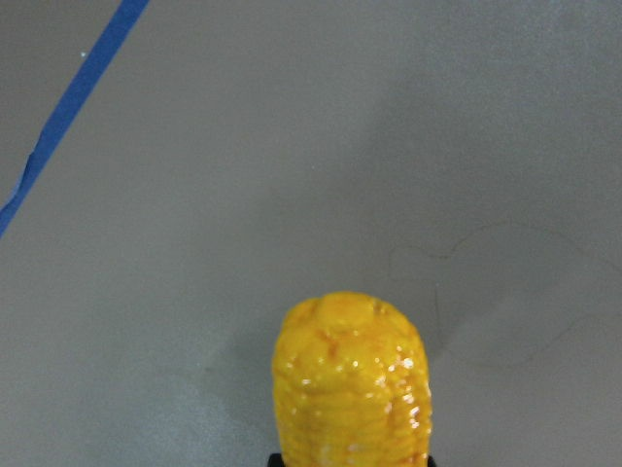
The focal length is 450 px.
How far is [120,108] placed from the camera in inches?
7.87

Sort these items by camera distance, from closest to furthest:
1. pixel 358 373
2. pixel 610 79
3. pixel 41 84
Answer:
pixel 358 373, pixel 610 79, pixel 41 84

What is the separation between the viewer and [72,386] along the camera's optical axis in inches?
8.86

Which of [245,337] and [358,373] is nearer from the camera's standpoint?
[358,373]

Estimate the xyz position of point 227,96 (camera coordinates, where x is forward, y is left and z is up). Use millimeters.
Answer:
(194, 36, 58)

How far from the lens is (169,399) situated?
0.220 meters

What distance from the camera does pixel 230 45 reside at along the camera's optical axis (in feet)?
0.624

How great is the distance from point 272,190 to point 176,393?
0.111 m

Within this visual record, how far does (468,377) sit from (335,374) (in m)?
0.102

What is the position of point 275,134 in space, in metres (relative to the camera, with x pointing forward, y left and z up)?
(0.194, 0.015, 0.042)

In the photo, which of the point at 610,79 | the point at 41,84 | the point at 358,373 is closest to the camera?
the point at 358,373

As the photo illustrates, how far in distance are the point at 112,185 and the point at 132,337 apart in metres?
0.073

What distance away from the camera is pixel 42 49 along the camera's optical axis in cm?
19.9

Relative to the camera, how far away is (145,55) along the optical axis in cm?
19.5

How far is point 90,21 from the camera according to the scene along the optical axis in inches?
7.67

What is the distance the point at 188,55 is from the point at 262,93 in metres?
0.036

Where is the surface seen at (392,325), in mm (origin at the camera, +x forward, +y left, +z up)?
(142, -26, -30)

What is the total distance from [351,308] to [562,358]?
116 millimetres

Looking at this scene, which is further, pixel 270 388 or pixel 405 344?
pixel 270 388

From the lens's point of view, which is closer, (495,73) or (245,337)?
(495,73)

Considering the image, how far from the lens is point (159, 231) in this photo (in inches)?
8.16

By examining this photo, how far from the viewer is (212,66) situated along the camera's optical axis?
192 millimetres

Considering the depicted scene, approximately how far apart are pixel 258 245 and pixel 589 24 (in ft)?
0.529
